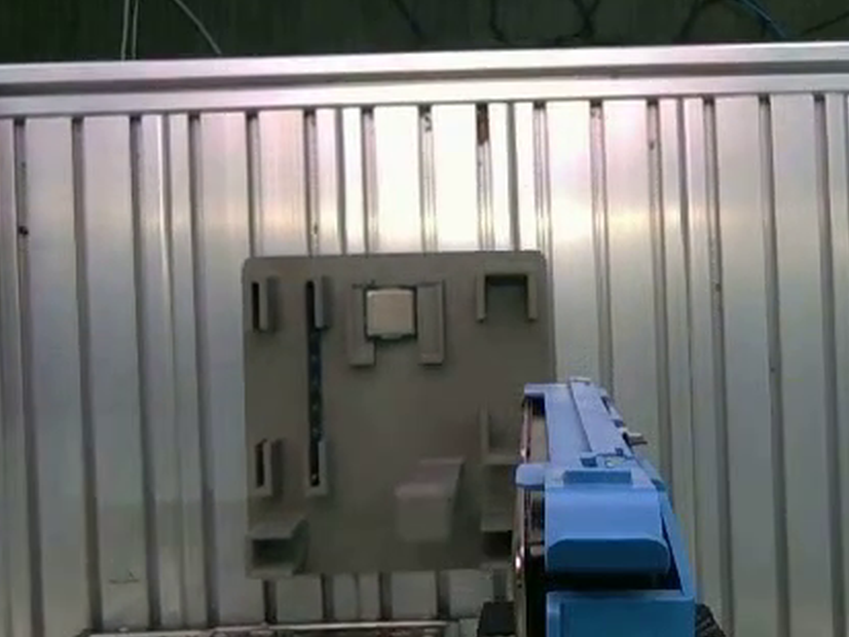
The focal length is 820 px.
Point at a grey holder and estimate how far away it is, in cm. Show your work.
Location: (387, 362)
Opposite edges: (395, 254), (405, 571)
Span in the image = √((405 − 395)² + (571 − 254)²) = 317 px
Real span ≈ 21.8 cm
Distance = focal length × real span / span in the image = 820 × 21.8 / 317 = 56.4 cm
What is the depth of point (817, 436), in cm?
57.7
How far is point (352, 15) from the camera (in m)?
1.401
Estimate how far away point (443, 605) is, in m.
0.566
